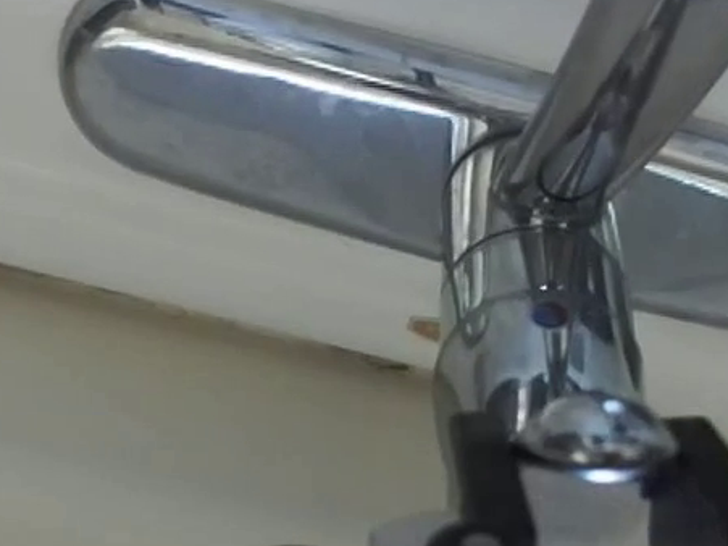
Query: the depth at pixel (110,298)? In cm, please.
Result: About 38.2cm
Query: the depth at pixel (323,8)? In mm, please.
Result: About 312mm
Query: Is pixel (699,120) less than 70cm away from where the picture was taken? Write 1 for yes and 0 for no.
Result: 1
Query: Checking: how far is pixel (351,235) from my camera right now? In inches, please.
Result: About 13.6in
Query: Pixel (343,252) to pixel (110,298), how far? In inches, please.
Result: About 3.3in
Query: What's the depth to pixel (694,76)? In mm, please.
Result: About 214mm
